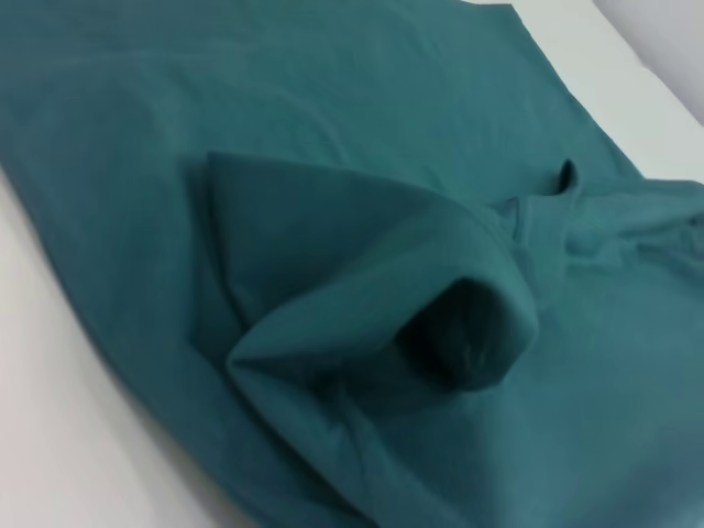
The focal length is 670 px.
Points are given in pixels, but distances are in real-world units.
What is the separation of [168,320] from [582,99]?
1.747 ft

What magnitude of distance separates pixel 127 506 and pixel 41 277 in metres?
0.08

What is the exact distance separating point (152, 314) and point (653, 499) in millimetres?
261

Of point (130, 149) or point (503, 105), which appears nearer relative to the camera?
point (130, 149)

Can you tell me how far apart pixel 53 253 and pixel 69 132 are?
0.06m

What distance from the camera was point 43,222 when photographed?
234 millimetres

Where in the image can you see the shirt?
(364, 319)

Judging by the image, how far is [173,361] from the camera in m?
0.23

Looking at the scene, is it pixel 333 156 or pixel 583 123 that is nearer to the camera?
pixel 333 156

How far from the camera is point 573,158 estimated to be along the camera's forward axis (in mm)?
536

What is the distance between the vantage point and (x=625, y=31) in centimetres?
92.1

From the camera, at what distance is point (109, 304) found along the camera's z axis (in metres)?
0.23

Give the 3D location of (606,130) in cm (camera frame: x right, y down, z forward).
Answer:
(24.4, -12.9, 63.0)

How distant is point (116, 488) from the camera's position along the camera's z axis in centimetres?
19.6

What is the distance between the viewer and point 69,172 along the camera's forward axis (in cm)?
25.1

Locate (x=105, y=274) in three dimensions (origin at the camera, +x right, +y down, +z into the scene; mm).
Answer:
(-83, 2, 235)

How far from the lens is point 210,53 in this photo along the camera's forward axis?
0.35 meters

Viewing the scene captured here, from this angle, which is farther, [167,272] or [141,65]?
[141,65]
